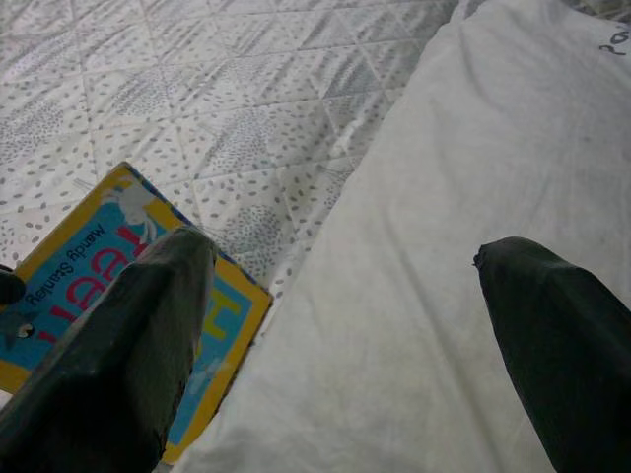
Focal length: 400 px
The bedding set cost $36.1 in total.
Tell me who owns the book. Can't tell from the photo.
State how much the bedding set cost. The bedding set cost $36.1.
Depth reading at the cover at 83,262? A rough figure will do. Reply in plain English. The camera sees the cover at 83,262 at a depth of 28cm.
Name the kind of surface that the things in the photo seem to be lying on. A bed with quilted bedding.
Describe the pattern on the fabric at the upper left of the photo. It has a patchwork-like pattern of stitched lines, small spots and greyish-blue patches on a pale background.
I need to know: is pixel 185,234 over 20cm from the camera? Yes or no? No.
